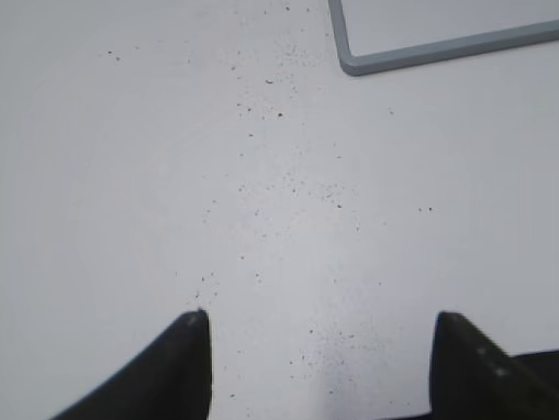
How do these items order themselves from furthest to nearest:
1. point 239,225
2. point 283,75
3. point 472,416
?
point 283,75 → point 239,225 → point 472,416

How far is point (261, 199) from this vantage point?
33.4cm

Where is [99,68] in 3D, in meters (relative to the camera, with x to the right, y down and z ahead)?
(-0.122, -0.096, 0.377)

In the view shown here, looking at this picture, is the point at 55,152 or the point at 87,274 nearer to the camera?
the point at 87,274

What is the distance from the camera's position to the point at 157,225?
1.113 feet

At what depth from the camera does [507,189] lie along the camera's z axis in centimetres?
31.3

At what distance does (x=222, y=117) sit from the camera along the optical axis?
354 mm

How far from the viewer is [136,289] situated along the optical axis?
330mm

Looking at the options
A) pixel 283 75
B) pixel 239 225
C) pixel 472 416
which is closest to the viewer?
pixel 472 416

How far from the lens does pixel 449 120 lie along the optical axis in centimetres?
33.1

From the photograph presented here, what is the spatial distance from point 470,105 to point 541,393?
276mm

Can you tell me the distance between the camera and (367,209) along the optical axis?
0.322 metres

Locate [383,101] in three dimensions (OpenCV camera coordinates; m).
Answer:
(0.067, -0.069, 0.341)

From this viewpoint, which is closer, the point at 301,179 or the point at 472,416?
the point at 472,416

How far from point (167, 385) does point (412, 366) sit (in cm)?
22.8

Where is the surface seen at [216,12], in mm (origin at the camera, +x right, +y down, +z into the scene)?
(-43, -136, 376)

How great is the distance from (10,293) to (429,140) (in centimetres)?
27.3

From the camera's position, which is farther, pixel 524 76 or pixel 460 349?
pixel 524 76

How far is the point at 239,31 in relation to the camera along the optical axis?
0.369 meters

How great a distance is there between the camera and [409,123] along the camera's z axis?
0.334 meters

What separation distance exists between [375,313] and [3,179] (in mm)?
252

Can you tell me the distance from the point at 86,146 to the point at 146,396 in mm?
305

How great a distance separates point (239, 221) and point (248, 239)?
1.3cm
